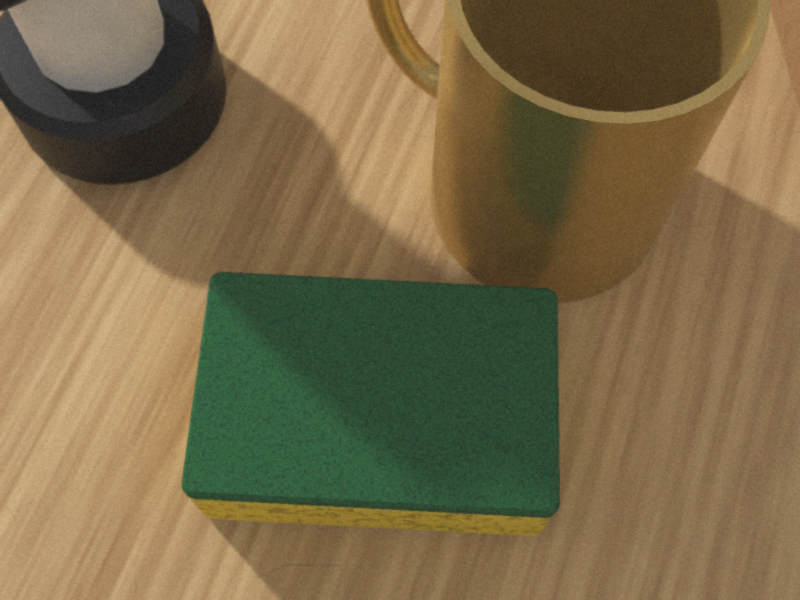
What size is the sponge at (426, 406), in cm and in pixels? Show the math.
True size ≈ 9.8 cm
Opposite edges: (194, 394), (558, 413)
Size in pixels = √((558 − 194)² + (413 − 394)²) = 364 px
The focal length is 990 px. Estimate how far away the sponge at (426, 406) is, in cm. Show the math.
Distance = focal length × true size / size in pixels = 990 × 9.8 / 364 = 26.7 cm
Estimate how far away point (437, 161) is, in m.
0.30
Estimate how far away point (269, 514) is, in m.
0.28
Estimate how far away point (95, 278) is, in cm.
31.9
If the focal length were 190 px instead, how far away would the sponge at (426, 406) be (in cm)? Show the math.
Distance = focal length × true size / size in pixels = 190 × 9.8 / 364 = 5.1 cm
